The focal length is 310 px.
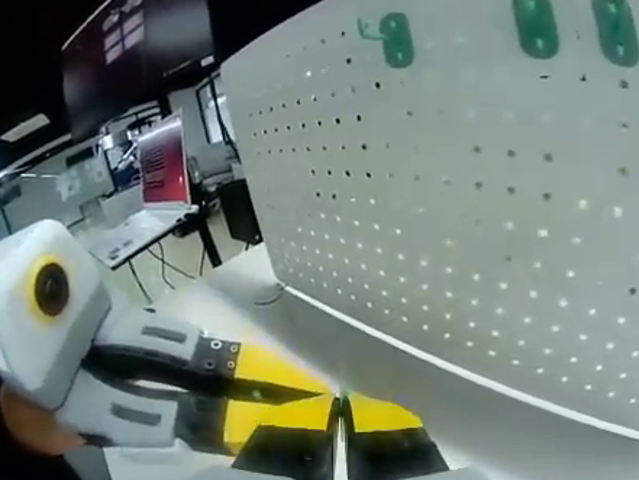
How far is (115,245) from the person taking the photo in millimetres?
643

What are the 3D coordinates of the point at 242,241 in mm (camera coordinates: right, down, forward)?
(-769, 12, 3001)

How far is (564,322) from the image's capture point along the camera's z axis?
170mm

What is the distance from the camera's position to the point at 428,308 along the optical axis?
280 mm

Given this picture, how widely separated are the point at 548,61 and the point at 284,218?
0.354 meters

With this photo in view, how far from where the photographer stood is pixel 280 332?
41.3 centimetres

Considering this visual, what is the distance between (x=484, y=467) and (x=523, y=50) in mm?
313

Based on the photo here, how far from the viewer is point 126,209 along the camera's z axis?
3.732 metres

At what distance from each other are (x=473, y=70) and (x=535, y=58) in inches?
1.74

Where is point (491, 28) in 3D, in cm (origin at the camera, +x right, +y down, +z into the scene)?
(10.3, -13.2, 13.2)

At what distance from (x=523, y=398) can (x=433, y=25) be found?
331 millimetres

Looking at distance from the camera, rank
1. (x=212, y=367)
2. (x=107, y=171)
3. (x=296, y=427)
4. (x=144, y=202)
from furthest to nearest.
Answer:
(x=107, y=171) → (x=144, y=202) → (x=212, y=367) → (x=296, y=427)

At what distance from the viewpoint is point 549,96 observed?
0.416 feet

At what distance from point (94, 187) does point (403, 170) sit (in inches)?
217.40

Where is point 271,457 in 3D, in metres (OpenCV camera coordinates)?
(-0.012, 0.052, 0.060)

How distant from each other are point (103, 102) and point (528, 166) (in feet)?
2.986

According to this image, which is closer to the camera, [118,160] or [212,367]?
[212,367]

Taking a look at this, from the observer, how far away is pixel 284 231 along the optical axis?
43.0 cm

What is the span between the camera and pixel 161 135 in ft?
2.346

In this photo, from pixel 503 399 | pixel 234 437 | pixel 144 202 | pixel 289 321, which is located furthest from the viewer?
pixel 144 202

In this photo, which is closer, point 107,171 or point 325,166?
point 325,166

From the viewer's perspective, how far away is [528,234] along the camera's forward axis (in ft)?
0.576

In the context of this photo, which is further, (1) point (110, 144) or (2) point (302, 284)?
(1) point (110, 144)
